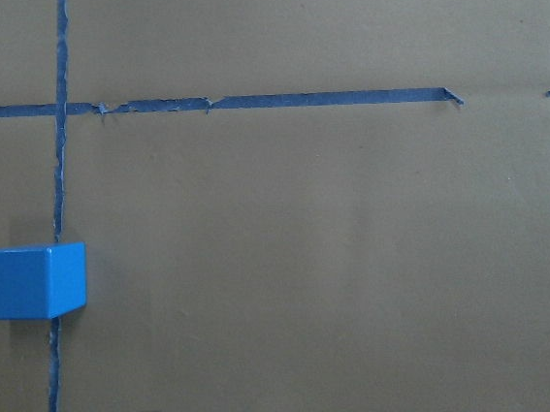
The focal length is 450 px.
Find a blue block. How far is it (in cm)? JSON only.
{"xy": [37, 281], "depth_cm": 31.4}
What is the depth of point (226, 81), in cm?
35.6
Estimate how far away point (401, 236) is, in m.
0.332
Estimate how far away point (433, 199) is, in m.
0.330
